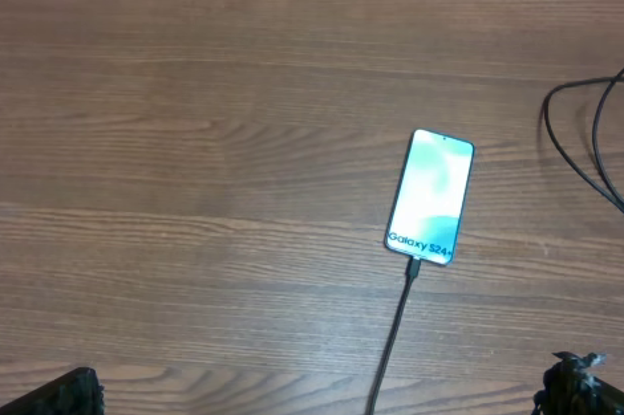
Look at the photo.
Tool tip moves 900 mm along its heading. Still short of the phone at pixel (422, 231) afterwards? No.
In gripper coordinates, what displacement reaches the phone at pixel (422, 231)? You'd move 124 mm right, 129 mm down and 361 mm forward.
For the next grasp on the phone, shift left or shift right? Right, I think.
